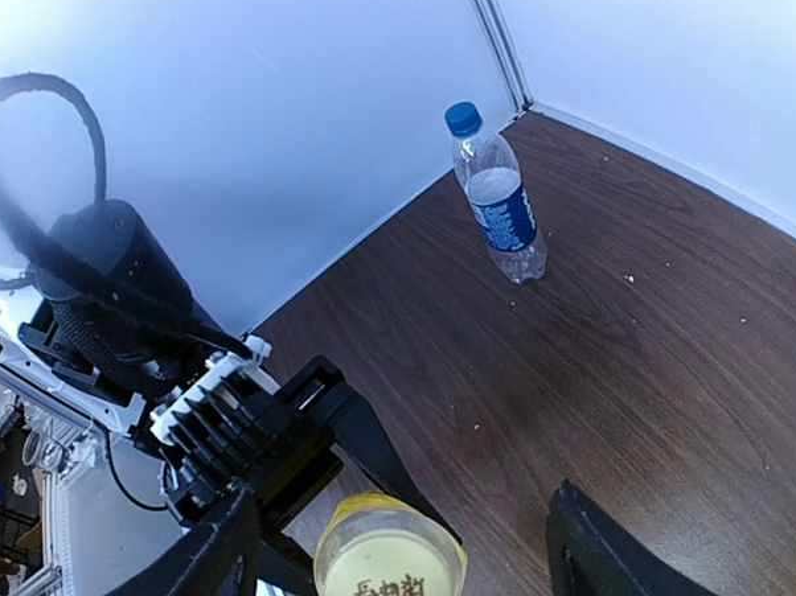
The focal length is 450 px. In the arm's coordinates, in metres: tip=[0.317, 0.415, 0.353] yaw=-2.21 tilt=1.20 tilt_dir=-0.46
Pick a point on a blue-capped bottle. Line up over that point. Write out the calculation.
Blue-capped bottle: pixel (488, 173)
Going straight down, the gripper lands at: (564, 574)
Gap right in the picture ≈ 0.022 m (measured in the arm's xy plane; from this camera angle, the point appears left of the landing spot)
Gap up in the picture ≈ 0.319 m
Picture right, in the arm's axes = (cos(yaw), sin(yaw)) = (cos(-2.21), sin(-2.21)) = (-0.597, -0.803)
Picture up, in the arm's axes = (-sin(yaw), cos(yaw)) = (0.803, -0.597)
Move = gap right × picture right + gap up × picture up = 0.022 × (-0.597, -0.803) + 0.319 × (0.803, -0.597) = (0.243, -0.208) m
Target = tip + move = (0.317, 0.415) + (0.243, -0.208) = (0.560, 0.207) m
Length of the move = √(0.243² + (-0.208)²) = 0.320 m
Lined up to begin with (within 0.02 m)? 0.320 ≥ 0.02, so no
